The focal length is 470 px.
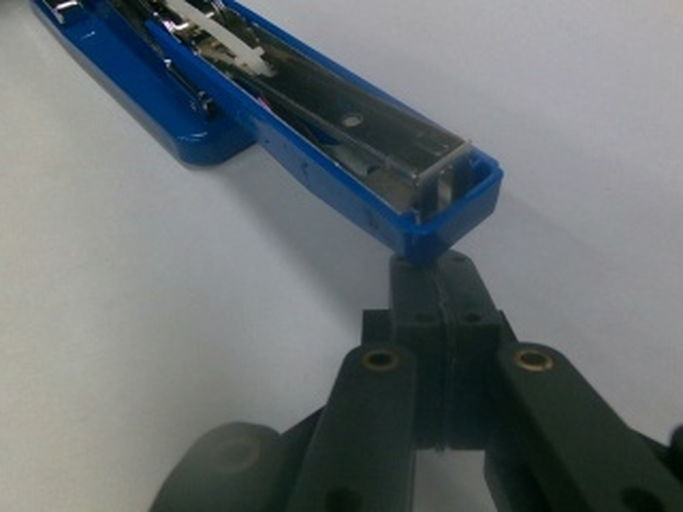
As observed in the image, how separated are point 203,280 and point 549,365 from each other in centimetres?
9.4

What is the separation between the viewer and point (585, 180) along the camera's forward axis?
13.8 cm

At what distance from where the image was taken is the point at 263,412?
111 mm

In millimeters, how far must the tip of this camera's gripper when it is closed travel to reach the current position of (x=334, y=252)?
31

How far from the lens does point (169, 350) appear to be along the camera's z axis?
0.395ft

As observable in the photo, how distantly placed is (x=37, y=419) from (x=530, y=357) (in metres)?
0.112

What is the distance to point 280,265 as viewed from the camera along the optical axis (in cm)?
13.1

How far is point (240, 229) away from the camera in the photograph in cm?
13.8

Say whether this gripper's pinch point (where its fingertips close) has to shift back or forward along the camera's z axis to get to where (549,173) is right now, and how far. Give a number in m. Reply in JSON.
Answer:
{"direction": "forward", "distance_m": 0.030}

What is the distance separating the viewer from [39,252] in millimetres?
139

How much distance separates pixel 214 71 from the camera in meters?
0.124

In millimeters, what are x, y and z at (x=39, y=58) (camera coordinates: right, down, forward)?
(-113, -75, 185)

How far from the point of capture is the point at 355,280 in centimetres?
12.7

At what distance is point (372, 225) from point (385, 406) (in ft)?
0.112

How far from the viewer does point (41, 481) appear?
107mm

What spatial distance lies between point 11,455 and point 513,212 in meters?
0.139

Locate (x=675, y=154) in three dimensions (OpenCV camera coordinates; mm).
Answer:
(109, -33, 141)

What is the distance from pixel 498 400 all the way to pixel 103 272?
0.366ft

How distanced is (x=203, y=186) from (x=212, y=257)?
0.026 metres

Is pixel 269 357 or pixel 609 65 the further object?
pixel 609 65

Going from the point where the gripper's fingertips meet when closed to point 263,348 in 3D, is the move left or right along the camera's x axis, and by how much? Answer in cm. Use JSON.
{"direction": "left", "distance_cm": 3.9}

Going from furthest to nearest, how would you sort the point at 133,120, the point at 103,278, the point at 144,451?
1. the point at 133,120
2. the point at 103,278
3. the point at 144,451

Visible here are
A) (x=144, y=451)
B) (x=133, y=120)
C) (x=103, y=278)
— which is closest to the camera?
(x=144, y=451)

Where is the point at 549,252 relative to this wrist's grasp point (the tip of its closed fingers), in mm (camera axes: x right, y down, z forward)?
(39, -7, 15)

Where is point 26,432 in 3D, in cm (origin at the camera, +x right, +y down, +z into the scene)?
(-7.2, 4.0, 11.3)

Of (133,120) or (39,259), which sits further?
(133,120)

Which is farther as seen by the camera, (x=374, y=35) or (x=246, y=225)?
(x=374, y=35)
